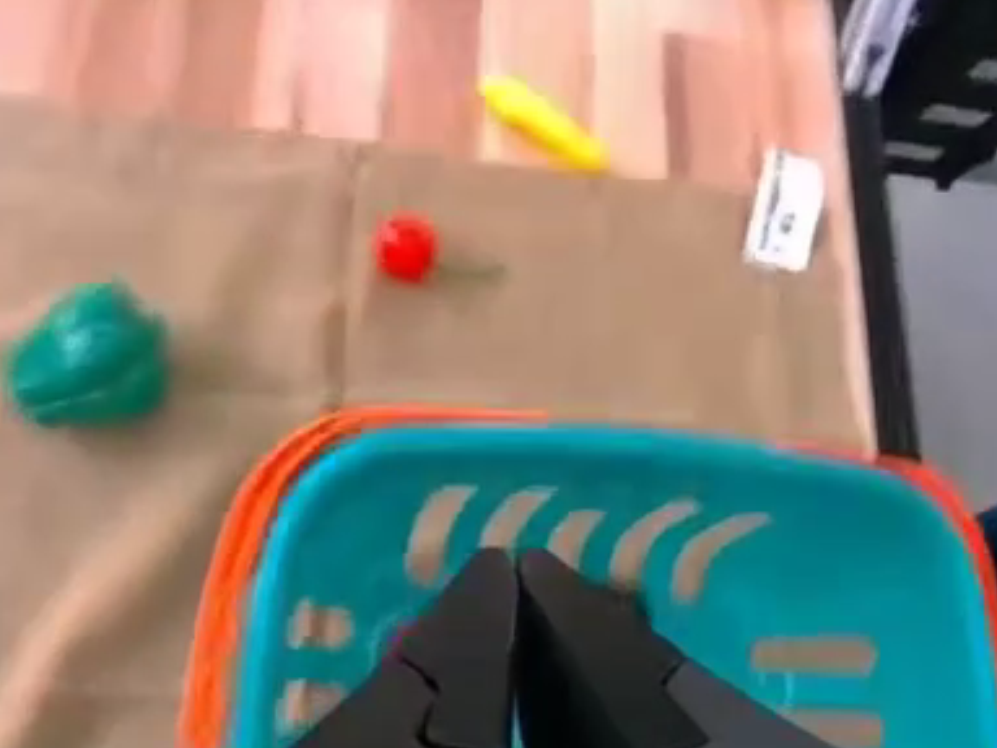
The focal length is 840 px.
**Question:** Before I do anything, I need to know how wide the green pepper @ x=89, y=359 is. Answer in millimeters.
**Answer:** 51 mm

